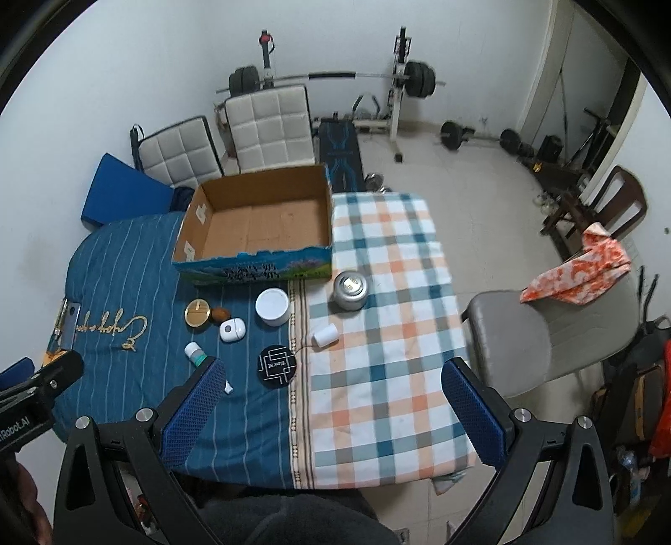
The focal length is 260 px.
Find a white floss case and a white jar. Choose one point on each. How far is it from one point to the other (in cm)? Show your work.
White floss case: at (232, 329), depth ≈ 49.1 cm
White jar: at (273, 306), depth ≈ 49.7 cm
Offset across the image ≈ 10.0 cm
Depth offset = 49.7 - 49.1 = 0.6 cm
Distance = sqrt(offset across the image^2 + depth offset^2) = sqrt(10.0^2 + 0.6^2) = 10.0 cm
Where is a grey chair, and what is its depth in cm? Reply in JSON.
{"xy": [545, 336], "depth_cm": 75.7}
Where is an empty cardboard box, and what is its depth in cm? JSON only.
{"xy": [256, 227], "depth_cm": 63.2}
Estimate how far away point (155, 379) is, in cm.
45.1
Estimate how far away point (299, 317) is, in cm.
52.1
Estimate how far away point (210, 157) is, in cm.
100.1
